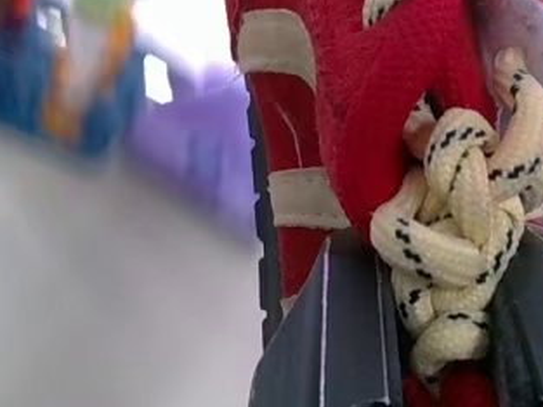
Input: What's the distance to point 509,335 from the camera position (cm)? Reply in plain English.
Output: The estimated depth of point 509,335 from the camera is 6.3 cm.
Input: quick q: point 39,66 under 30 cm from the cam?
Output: No.
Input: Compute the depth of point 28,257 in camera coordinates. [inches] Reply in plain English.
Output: Point 28,257 appears at a camera distance of 15.5 in.
